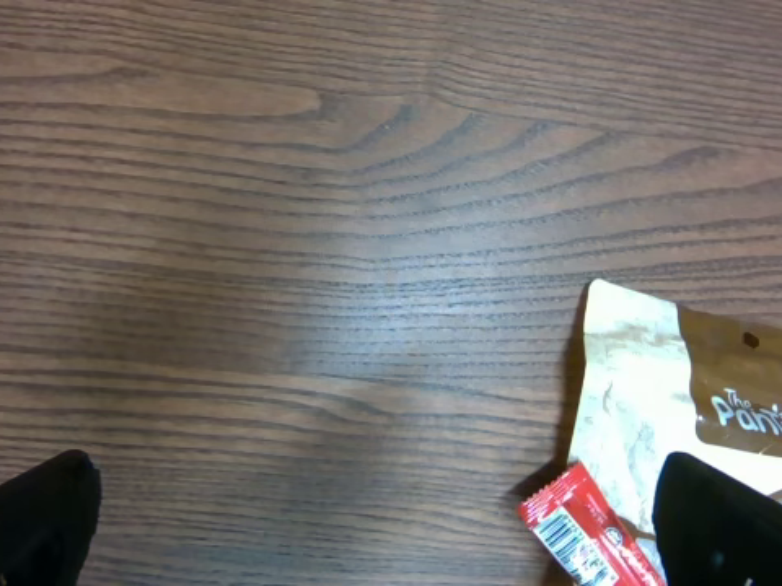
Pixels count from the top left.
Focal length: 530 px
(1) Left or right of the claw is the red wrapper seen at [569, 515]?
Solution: Right, that's it.
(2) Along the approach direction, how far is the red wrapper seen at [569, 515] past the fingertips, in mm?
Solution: 81 mm.
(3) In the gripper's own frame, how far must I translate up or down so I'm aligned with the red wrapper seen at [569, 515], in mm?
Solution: Move 101 mm down.
